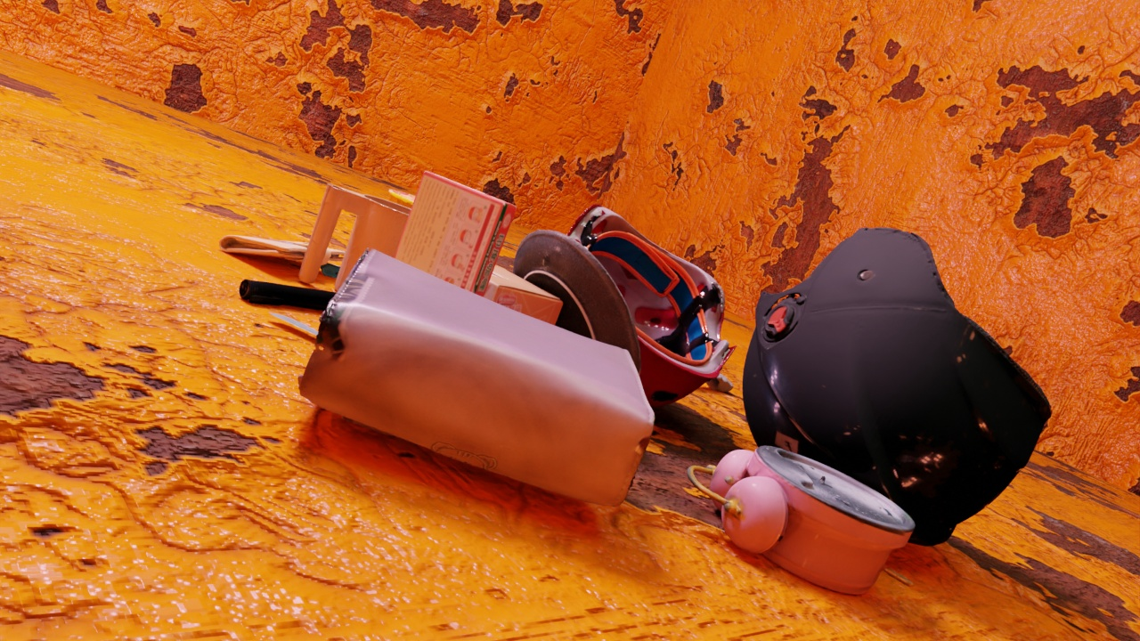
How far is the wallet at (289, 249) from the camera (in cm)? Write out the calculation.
Edges: (218, 243), (343, 257)
Physical span ≈ 13.3 cm
Apparent span = √((343 - 218)² + (257 - 243)²) = 126 px
Focal length ≈ 820 px
Depth = focal length · physical span / apparent span = 820 · 13.3 / 126 = 86.6 cm
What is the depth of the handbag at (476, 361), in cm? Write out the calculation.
Edges: (319, 319), (645, 449)
Physical span ≈ 22.0 cm
Apparent span = √((645 - 319)² + (449 - 319)²) = 351 px
Depth = focal length · physical span / apparent span = 820 · 22.0 / 351 = 51.4 cm
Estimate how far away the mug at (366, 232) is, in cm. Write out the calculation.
Edges: (367, 195), (336, 289)
Physical span ≈ 10.3 cm
Apparent span = √((367 - 336)² + (289 - 195)²) = 99 px
Depth = focal length · physical span / apparent span = 820 · 10.3 / 99 = 85.3 cm
